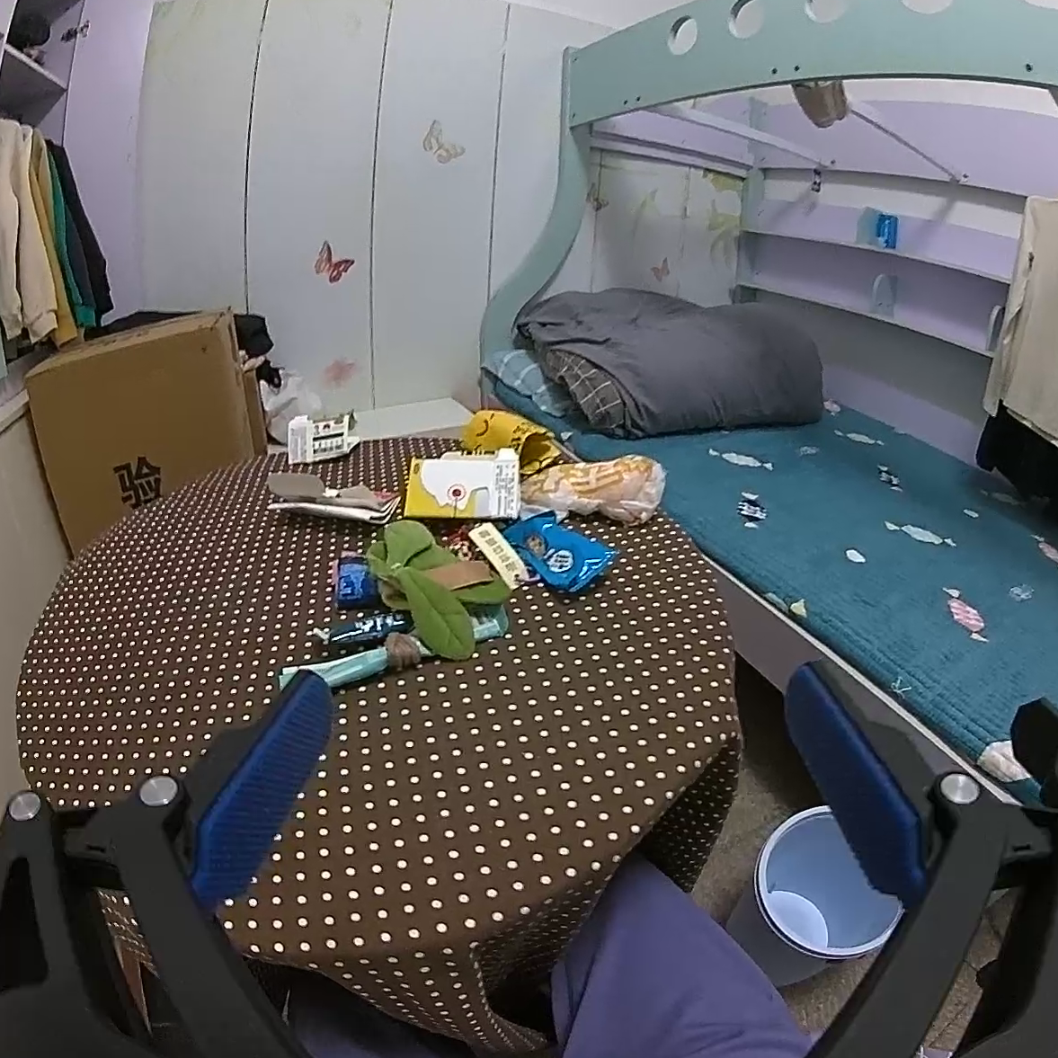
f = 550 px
the blue snack wrapper span across ... 46 millimeters.
the blue snack wrapper distance from lens ... 412 millimeters.
the cardboard box located at (x=139, y=419) → the crumpled plastic bag located at (x=598, y=486) length ... 899 millimeters.
depth reading for the brown polka-dot cloth ... 252 millimeters.
farther object (the crumpled plastic bag | the cardboard box) ... The cardboard box.
